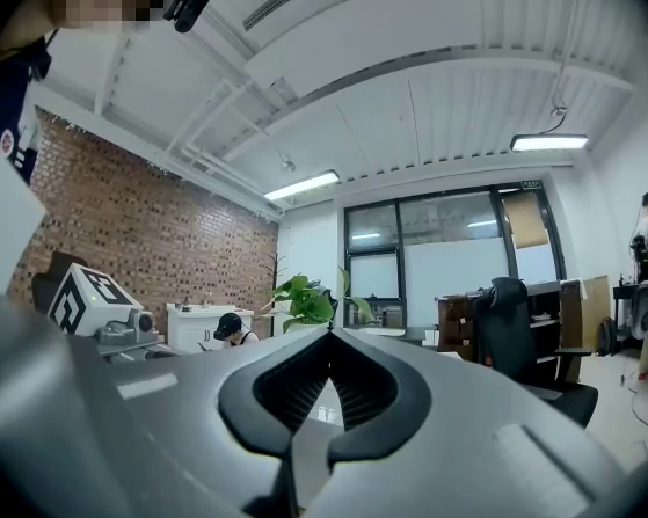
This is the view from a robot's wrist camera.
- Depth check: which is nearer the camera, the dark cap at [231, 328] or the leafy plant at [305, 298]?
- The leafy plant is nearer.
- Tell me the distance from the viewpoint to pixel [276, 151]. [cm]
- The depth is 208.9 centimeters.
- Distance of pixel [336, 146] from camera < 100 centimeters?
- No.
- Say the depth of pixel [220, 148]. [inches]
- Depth: 78.5 inches.
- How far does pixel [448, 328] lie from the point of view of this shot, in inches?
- About 44.2 inches from the camera.
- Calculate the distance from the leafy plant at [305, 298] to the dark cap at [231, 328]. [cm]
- My estimate is 114.6 centimeters.
